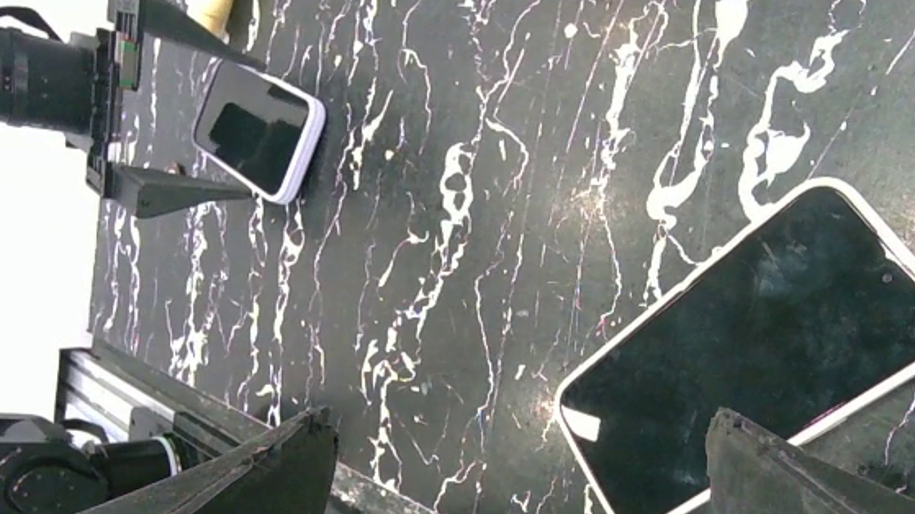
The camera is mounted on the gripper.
How much farther forward along the tool axis is the phone located at (815, 315) than the fingertips?
[A] 0.124 m [B] 0.070 m
Answer: B
To grab the phone located at (815, 315), do I steer left or right?
[A] right [B] left
Answer: A
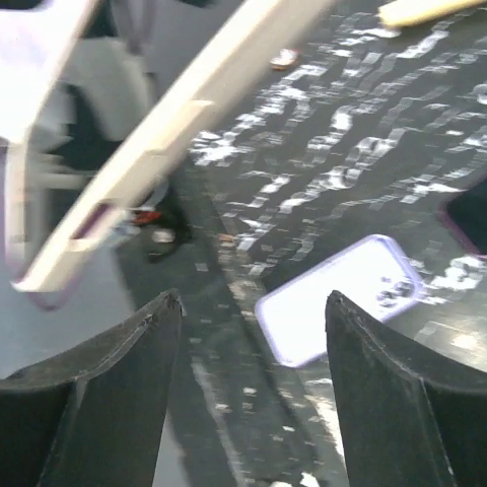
How much farther forward along the tool axis is the phone located at (373, 273) than the fingertips?
[A] 0.076 m [B] 0.153 m
Answer: B
To grab the phone located at (373, 273), do I steer left or right?
[A] right [B] left
Answer: A
